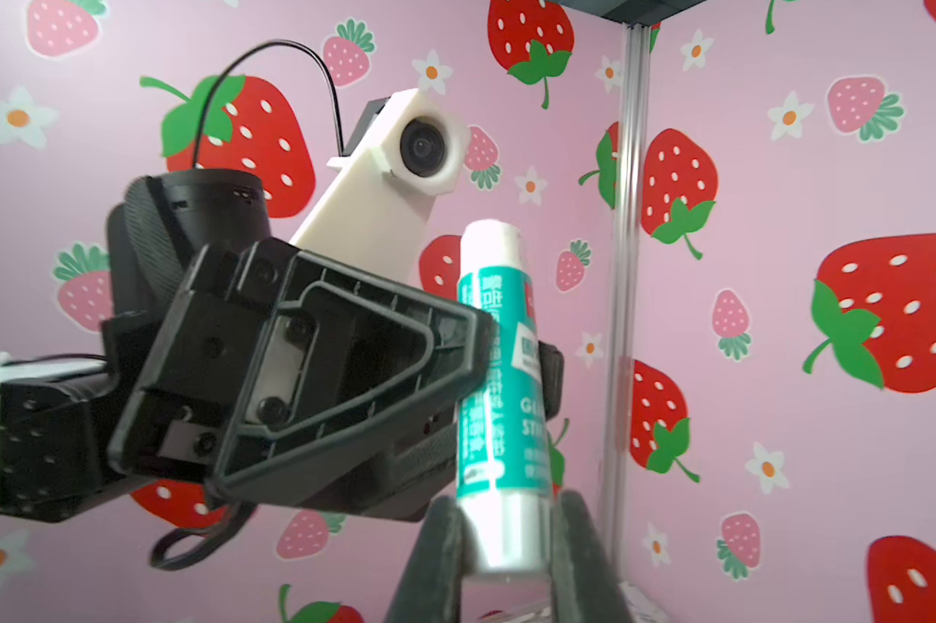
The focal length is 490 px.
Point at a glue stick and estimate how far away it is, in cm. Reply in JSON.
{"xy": [504, 451], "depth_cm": 9.5}
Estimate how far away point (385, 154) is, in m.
0.179
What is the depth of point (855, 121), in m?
0.563
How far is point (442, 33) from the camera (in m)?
0.704
